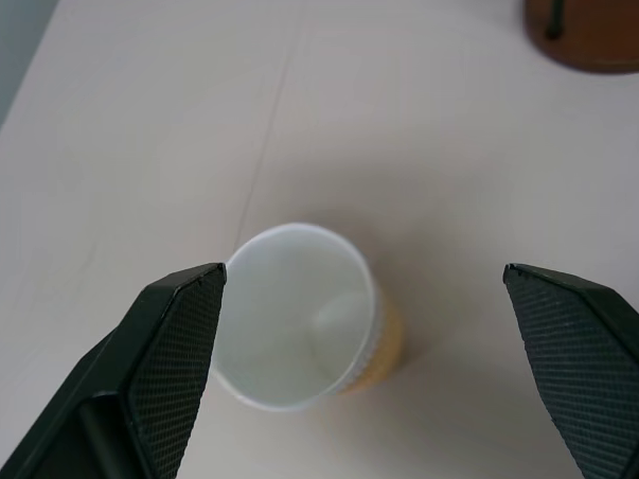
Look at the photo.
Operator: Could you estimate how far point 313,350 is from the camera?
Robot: 23.6 centimeters
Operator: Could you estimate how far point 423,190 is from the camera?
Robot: 24.8 centimeters
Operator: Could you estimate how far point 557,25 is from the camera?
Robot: 22.7 centimeters
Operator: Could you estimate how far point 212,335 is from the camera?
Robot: 9.3 centimeters
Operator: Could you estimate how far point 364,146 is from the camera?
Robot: 27.4 centimeters
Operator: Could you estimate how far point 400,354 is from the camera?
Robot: 21.9 centimeters
